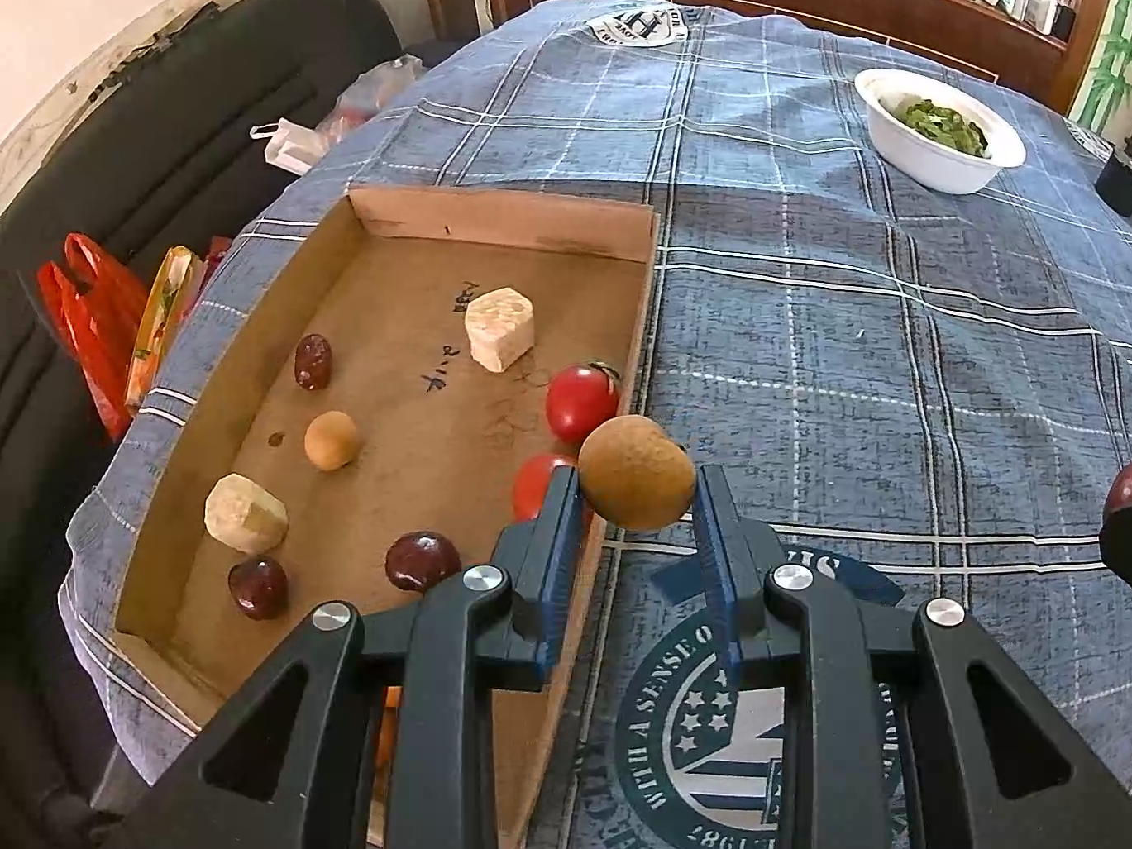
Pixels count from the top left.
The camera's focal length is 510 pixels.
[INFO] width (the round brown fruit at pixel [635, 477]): 0.028 m
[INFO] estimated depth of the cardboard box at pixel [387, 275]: 0.280 m
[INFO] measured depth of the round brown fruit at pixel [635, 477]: 0.109 m
